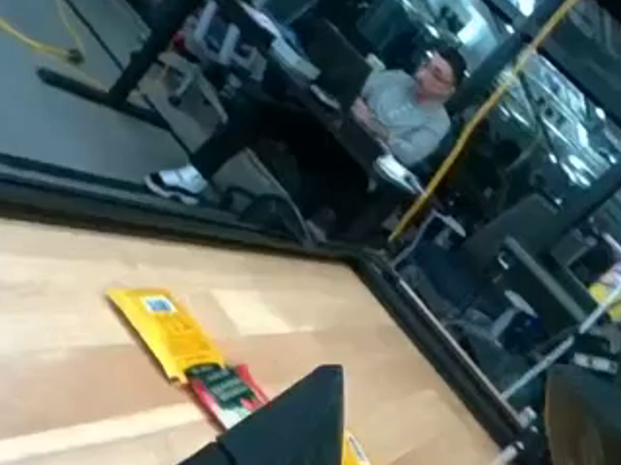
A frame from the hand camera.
The surface at (540, 49) or the surface at (90, 76), farther from camera? Answer in a sentence.
=> It would be the surface at (540, 49).
Let me know the depth of the surface at (439, 12). Tell me briefly.
=> Somewhere near 3.61 m.
The surface at (400, 113) or the surface at (581, 161): which one is nearer the camera? Answer in a sentence.
=> The surface at (400, 113) is nearer the lens.
Say the depth of the surface at (567, 157). Tell me briefly.
=> About 3.28 m from the camera.
Depth reading at the surface at (165, 138)? Answer in a sentence.
=> It's about 3.16 m away.
